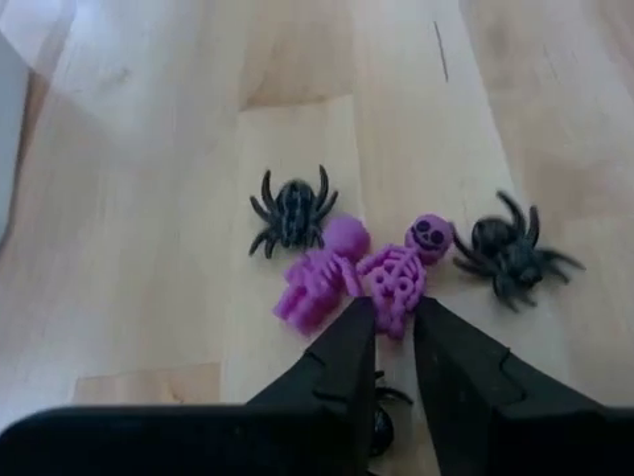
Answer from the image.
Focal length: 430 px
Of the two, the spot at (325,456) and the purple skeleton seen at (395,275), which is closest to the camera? the spot at (325,456)
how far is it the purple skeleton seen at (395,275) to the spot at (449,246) approx. 1.7 centimetres
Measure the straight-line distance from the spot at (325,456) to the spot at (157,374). approx. 9.8 centimetres
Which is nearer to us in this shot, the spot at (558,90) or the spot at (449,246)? the spot at (449,246)
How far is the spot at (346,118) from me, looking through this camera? approx. 14.9 centimetres
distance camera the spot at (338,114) approx. 15.1 centimetres
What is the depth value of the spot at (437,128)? approx. 13.9 centimetres
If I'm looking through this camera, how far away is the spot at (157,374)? approx. 12.1 centimetres
